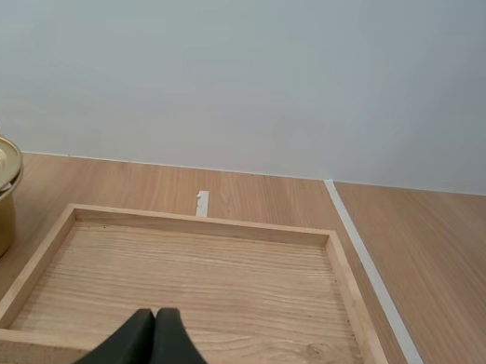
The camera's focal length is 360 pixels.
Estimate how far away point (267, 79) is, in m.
0.41
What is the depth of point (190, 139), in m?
0.46
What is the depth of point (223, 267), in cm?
31.6
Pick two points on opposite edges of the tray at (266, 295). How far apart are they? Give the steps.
Real size ≈ 26.1 cm
Opposite edges: (14, 281), (370, 319)
Size in pixels = sqrt((370 - 14)^2 + (319 - 281)^2) = 358 px
